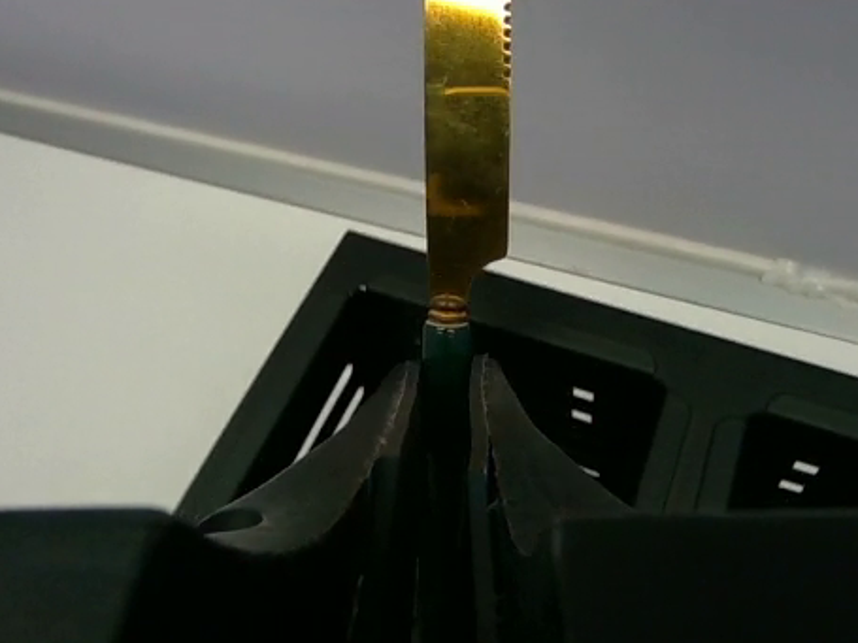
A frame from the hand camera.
If the yellow knife at (466,51) were pushed sideways until it fit snugly against the black slatted caddy at (623,372), which way would it travel in the photo, left or right?
[a] left
[b] right
Answer: [b]
Counting items across the picture from one side, which side, left or right, should you count from for the yellow knife at (466,51) to be counted before the black slatted caddy at (623,372)?
[a] left
[b] right
Answer: [a]
With equal real widths, which would appear narrower in the image: the yellow knife at (466,51) or the black slatted caddy at (623,372)?
[a] the black slatted caddy
[b] the yellow knife
Answer: [a]
